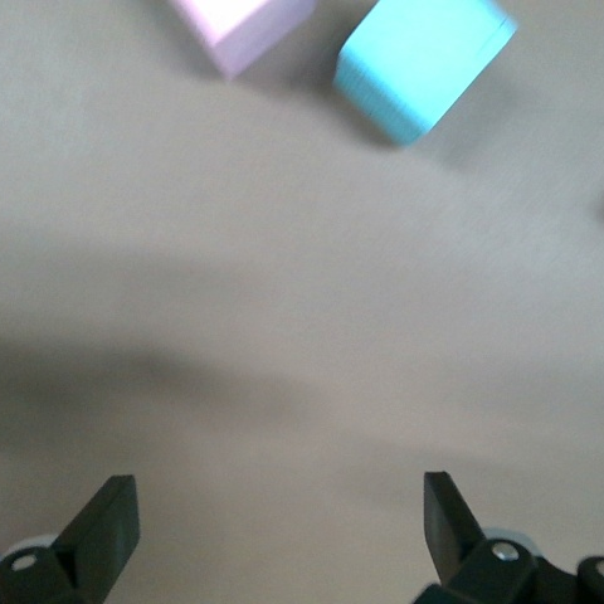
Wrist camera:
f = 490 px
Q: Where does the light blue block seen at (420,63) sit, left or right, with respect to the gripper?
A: Right.
